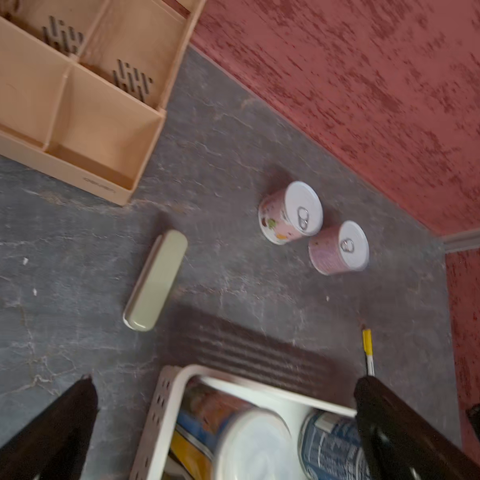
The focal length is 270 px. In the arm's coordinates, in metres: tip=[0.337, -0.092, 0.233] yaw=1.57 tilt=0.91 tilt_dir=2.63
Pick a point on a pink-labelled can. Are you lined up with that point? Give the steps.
Pink-labelled can: at (291, 209)
Going straight down, the gripper lands at: (110, 346)
Offset right in the picture ≈ 0.208 m
Offset up in the picture ≈ 0.165 m
Picture right, in the arm's axes = (cos(yaw), sin(yaw)) = (cos(1.57), sin(1.57)) = (0.001, 1.000)
Picture up, in the arm's axes = (-sin(yaw), cos(yaw)) = (-1.000, 0.001)
Move = offset right · picture right + offset up · picture up = 0.208 · (0.001, 1.000) + 0.165 · (-1.000, 0.001) = (-0.165, 0.208) m
Goal = tip + move = (0.337, -0.092) + (-0.165, 0.208) = (0.172, 0.116) m
Length of the move = √((-0.165)² + 0.208²) = 0.265 m
Lined up (within 0.02 m)? 0.265 ≥ 0.02, so no
